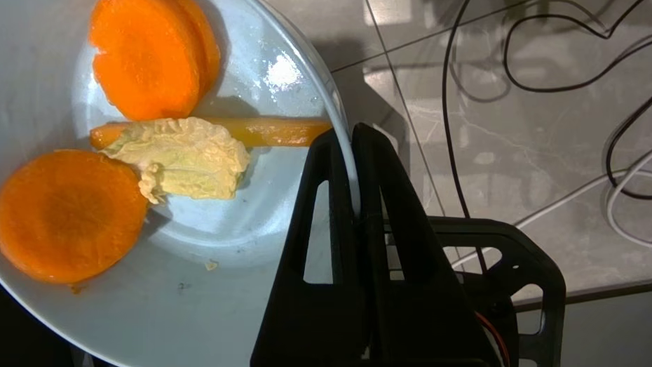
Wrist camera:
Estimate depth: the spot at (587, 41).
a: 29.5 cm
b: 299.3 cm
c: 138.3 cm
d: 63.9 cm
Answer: d
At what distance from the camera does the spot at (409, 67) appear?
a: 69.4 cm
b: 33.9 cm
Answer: a
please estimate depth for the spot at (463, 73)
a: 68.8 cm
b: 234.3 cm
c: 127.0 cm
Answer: a
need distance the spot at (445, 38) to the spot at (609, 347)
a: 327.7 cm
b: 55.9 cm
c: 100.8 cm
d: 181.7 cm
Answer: b
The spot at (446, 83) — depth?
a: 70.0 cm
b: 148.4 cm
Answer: a
